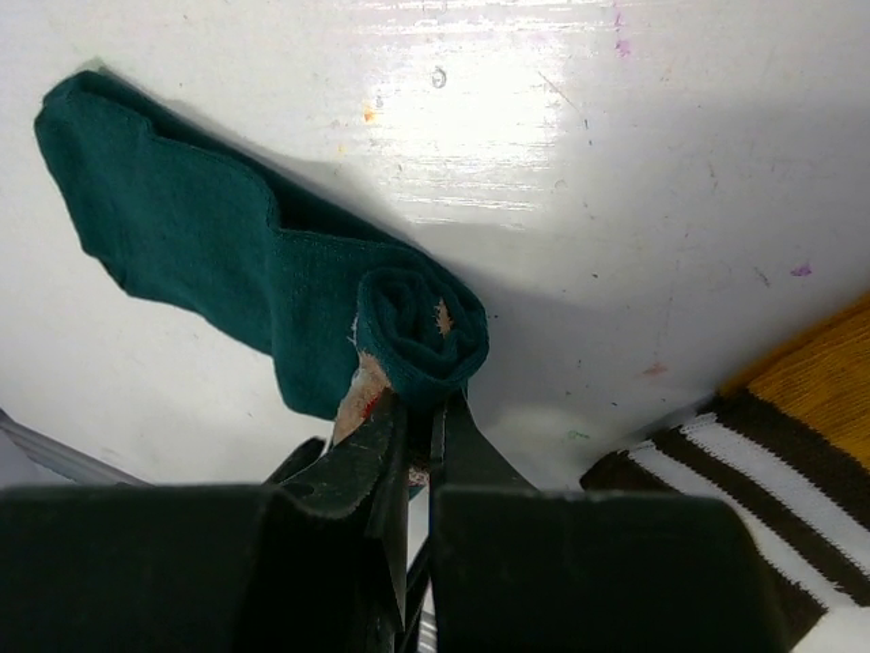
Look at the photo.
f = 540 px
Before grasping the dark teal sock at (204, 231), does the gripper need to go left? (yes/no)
yes
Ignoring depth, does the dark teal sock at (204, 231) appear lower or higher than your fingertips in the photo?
The dark teal sock at (204, 231) is higher in the photo.
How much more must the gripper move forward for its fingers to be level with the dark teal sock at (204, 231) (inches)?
The dark teal sock at (204, 231) is 1.9 in ahead.
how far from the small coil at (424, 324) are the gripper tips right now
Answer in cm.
About 2.4 cm straight-line.
